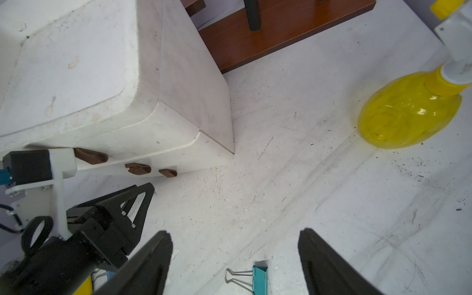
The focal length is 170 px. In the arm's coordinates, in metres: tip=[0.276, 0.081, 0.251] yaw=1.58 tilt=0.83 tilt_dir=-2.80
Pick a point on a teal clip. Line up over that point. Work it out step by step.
Teal clip: pixel (259, 279)
Going straight down, the gripper lands at: (275, 213)
Offset right in the picture ≈ -0.032 m
Offset up in the picture ≈ -0.099 m
Picture right, in the arm's axes = (cos(yaw), sin(yaw)) = (cos(1.58), sin(1.58)) = (-0.009, 1.000)
Picture up, in the arm's axes = (-sin(yaw), cos(yaw)) = (-1.000, -0.009)
Move = offset right * picture right + offset up * picture up = -0.032 * (-0.009, 1.000) + (-0.099) * (-1.000, -0.009) = (0.099, -0.031) m
Target = tip + move = (0.276, 0.081) + (0.099, -0.031) = (0.375, 0.050) m
Length of the move = sqrt(0.099^2 + (-0.031)^2) = 0.104 m
Lined up before the move (within 0.02 m)? 0.104 >= 0.02, so no
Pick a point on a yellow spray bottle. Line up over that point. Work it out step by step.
Yellow spray bottle: pixel (408, 112)
Going straight down, the gripper lands at: (275, 213)
Offset right in the picture ≈ 0.178 m
Offset up in the picture ≈ 0.119 m
Picture right, in the arm's axes = (cos(yaw), sin(yaw)) = (cos(1.58), sin(1.58)) = (-0.009, 1.000)
Picture up, in the arm's axes = (-sin(yaw), cos(yaw)) = (-1.000, -0.009)
Move = offset right * picture right + offset up * picture up = 0.178 * (-0.009, 1.000) + 0.119 * (-1.000, -0.009) = (-0.121, 0.177) m
Target = tip + move = (0.276, 0.081) + (-0.121, 0.177) = (0.155, 0.258) m
Length of the move = sqrt((-0.121)^2 + 0.177^2) = 0.214 m
Lined up before the move (within 0.02 m)? 0.214 >= 0.02, so no
